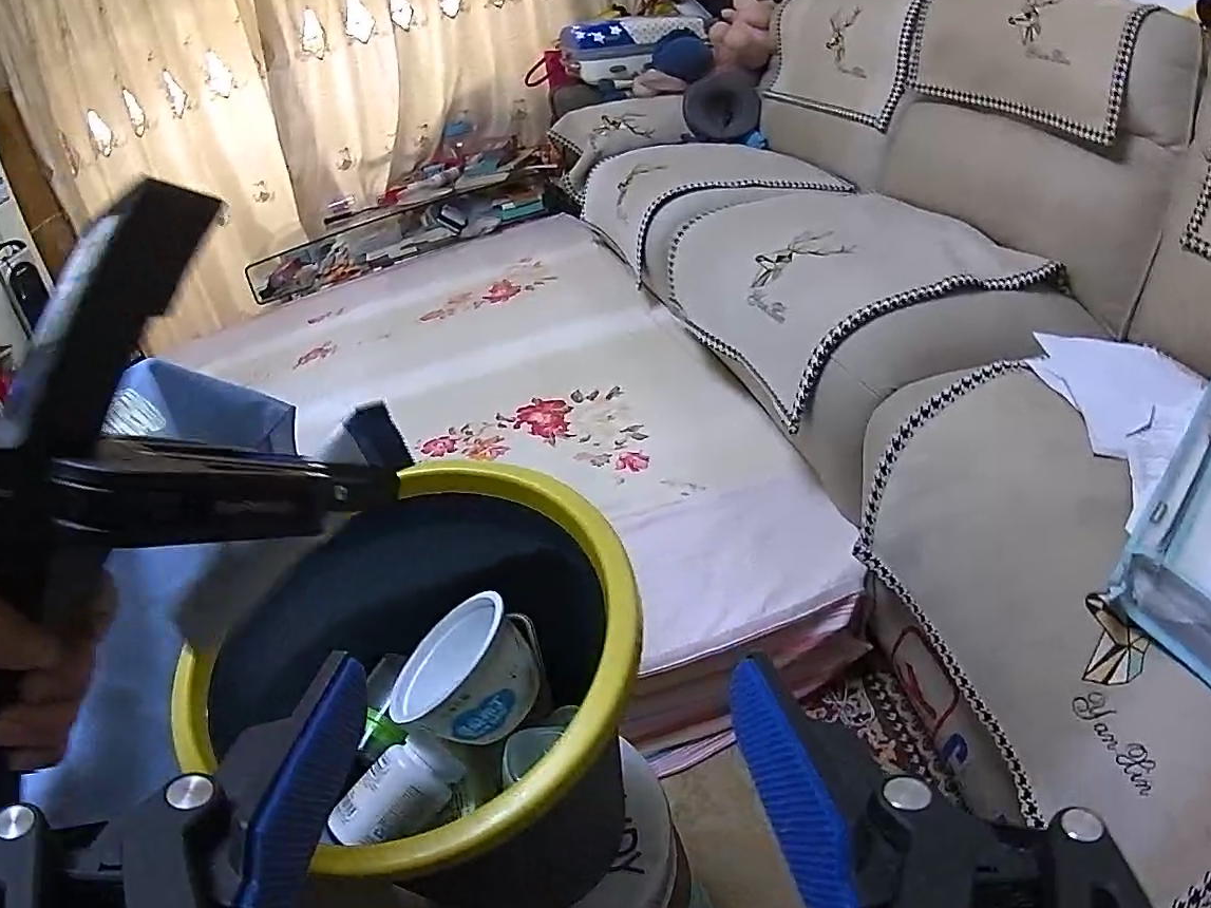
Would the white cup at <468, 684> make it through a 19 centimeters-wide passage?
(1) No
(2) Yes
(2) Yes
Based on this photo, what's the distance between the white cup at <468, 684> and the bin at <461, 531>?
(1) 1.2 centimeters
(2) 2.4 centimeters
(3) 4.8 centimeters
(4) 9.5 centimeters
(4) 9.5 centimeters
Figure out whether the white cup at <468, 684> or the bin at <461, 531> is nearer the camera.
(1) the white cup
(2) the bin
(1) the white cup
